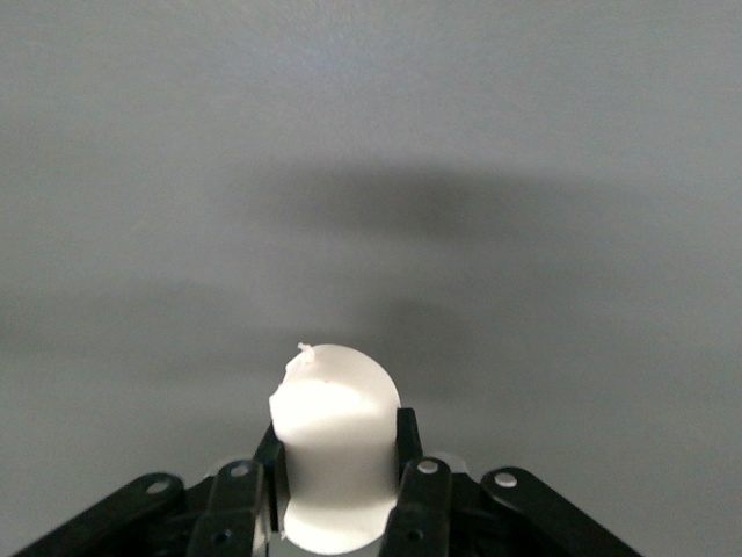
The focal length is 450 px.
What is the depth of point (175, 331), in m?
0.256
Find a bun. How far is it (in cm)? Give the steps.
Location: (334, 447)
Edge pixels: (284, 449), (395, 449)
Apparent span = 395 - 284 = 111 px
Actual span ~ 3.3 cm
Depth = focal length * actual span / apparent span = 450 * 3.3 / 111 = 13.4 cm
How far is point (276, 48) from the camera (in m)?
0.202
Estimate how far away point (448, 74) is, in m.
0.208
